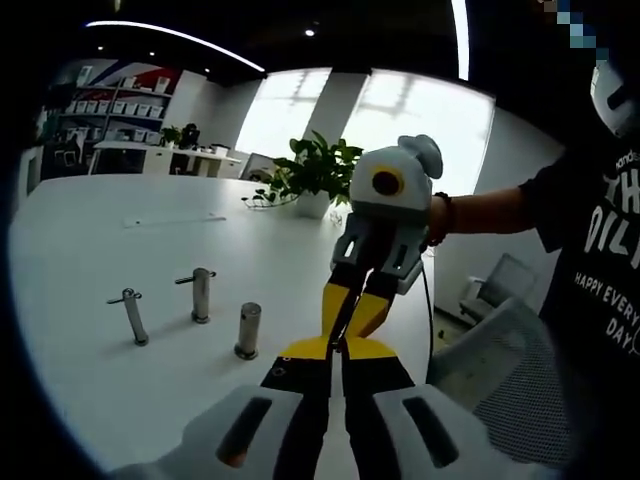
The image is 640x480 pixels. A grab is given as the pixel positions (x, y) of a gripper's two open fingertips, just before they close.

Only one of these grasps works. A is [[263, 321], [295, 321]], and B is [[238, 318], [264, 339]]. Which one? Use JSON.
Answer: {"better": "B", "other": "misses"}

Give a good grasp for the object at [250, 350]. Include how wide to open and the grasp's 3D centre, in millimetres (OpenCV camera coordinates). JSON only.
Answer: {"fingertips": [[223, 329], [272, 331]], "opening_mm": 51, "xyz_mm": [-83, 87, 186]}

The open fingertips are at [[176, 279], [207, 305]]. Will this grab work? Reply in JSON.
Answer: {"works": false, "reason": "slips"}

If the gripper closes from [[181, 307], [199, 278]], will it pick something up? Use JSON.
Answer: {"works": true}

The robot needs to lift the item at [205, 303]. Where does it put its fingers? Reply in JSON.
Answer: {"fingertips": [[177, 305], [225, 281]]}

